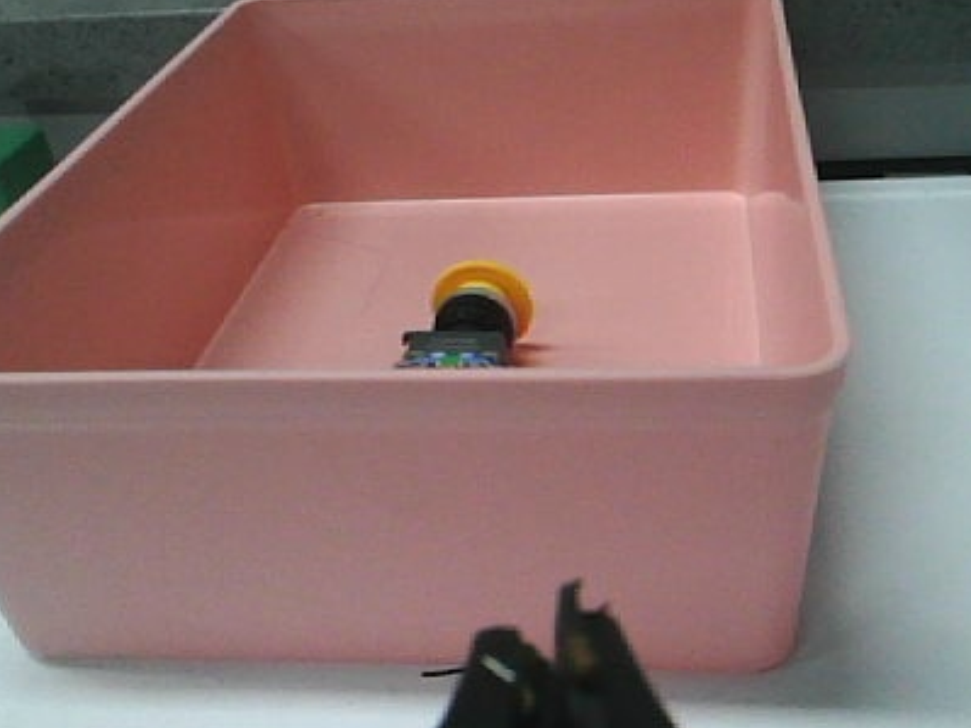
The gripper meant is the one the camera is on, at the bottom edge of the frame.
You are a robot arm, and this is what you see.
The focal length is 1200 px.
**How far off is the pink bin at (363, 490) from whoever took this picture, in inches? Return JSON.**
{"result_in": 11.5}

**Give the along-axis distance from the fingertip plane to the button. Answer in inches. Return JSON.**
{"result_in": 12.1}

**Do I correct left or right to get aligned with the button? Return JSON.**
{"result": "left"}

**What is the lateral distance, with direction, from the gripper tips to the pink bin, in inches? Return JSON. Positive means right.**
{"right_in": -1.7}

